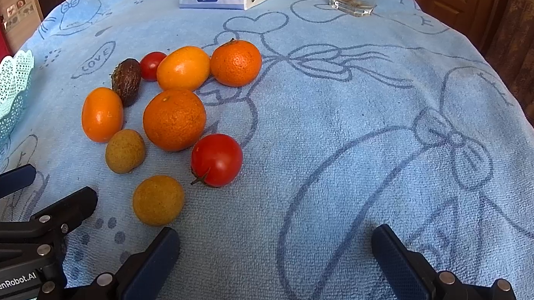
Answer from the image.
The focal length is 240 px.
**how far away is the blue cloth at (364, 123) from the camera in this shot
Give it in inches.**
It's roughly 5.9 inches from the lens.

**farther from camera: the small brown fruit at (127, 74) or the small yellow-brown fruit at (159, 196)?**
That's the small brown fruit.

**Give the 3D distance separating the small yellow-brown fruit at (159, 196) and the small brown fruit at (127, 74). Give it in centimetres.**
Straight line: 11.4 centimetres.

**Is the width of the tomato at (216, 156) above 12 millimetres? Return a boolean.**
true

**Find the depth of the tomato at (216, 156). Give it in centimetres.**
11.3 centimetres from the camera.

